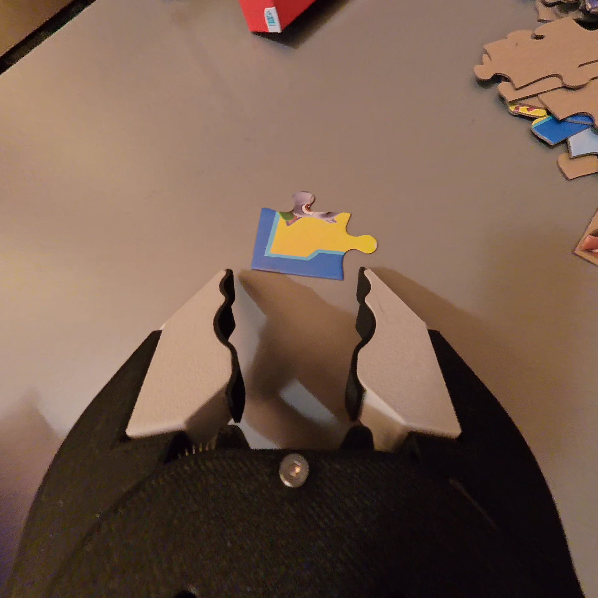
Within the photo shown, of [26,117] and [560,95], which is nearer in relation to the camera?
[560,95]

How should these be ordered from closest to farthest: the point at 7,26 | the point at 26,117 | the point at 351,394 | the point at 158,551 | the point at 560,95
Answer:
the point at 158,551 < the point at 351,394 < the point at 560,95 < the point at 26,117 < the point at 7,26

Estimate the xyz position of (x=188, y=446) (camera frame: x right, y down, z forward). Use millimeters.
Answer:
(-27, 36, 62)

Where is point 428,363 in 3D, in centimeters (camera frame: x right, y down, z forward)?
(4.0, 2.0, 7.9)

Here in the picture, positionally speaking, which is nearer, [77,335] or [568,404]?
[568,404]

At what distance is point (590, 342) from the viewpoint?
0.13 m

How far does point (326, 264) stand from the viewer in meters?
0.15

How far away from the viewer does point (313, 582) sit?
38 millimetres

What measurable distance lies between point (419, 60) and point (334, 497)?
256mm

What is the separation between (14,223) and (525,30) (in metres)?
0.38

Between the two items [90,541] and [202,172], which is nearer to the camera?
[90,541]

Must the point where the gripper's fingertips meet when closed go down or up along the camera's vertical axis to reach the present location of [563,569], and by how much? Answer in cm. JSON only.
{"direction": "down", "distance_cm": 5.9}

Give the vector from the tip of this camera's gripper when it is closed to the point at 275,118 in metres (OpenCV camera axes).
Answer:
(-0.017, -0.114, 0.025)

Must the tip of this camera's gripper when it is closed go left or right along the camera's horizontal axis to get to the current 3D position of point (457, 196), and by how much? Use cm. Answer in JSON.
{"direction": "right", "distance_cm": 9.8}

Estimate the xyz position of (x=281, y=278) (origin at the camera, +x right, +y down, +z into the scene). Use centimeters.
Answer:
(-1.1, -1.3, 15.5)

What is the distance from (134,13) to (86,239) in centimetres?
20.0

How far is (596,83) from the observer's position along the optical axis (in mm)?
152

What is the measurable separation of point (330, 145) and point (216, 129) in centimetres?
8.3

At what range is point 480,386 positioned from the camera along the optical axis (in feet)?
0.23

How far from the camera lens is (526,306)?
0.462 ft

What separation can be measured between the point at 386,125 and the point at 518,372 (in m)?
0.17

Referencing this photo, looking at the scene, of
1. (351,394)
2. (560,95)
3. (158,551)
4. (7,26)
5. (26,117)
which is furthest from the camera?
(7,26)

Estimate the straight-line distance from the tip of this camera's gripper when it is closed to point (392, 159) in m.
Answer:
0.10

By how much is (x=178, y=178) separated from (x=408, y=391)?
0.19 m

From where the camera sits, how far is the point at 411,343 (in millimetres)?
86

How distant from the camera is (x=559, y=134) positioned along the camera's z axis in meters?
0.15

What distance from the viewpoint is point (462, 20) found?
0.18 m
